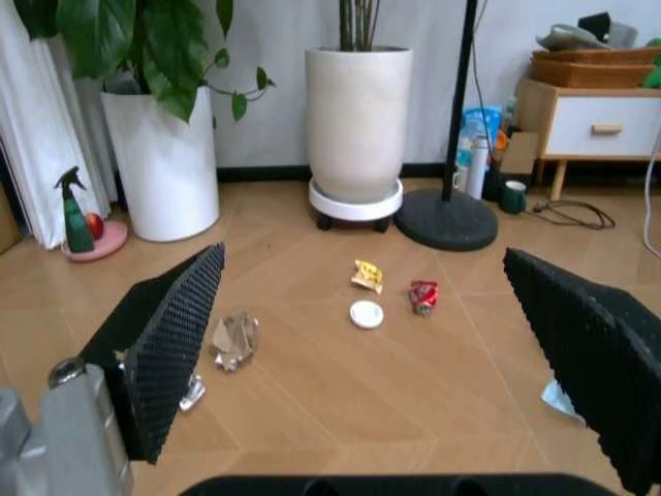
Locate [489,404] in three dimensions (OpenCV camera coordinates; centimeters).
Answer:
(36.9, 26.5, 75.0)

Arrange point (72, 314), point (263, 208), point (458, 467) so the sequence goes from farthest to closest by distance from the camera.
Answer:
point (263, 208)
point (72, 314)
point (458, 467)

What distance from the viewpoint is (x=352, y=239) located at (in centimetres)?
130.0

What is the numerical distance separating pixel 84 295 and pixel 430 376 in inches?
41.26

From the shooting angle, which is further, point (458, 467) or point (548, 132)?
point (548, 132)

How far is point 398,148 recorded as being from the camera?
1233 millimetres

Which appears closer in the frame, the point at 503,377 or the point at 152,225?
the point at 503,377

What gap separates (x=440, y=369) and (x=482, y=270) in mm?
440

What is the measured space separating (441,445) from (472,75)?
142.3 cm

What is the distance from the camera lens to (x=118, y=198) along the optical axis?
153.4cm

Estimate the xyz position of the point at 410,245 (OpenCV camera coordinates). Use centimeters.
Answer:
(31.8, -1.1, 126.5)

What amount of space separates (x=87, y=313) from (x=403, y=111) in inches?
44.64

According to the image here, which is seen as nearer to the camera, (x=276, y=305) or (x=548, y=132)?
(x=276, y=305)

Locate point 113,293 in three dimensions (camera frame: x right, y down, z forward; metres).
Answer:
(-0.677, 0.107, 1.043)

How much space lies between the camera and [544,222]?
1395 mm

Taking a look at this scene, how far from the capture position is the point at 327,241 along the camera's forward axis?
1282 mm

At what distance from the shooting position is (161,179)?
1.19m

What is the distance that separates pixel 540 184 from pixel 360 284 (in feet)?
3.97

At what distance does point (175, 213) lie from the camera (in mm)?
1240

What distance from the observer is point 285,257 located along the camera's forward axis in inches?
47.20

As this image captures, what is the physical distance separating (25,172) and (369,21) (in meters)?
1.26

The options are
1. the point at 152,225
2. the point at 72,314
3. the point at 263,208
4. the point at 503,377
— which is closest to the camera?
the point at 503,377

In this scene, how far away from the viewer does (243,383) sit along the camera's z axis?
31.07 inches
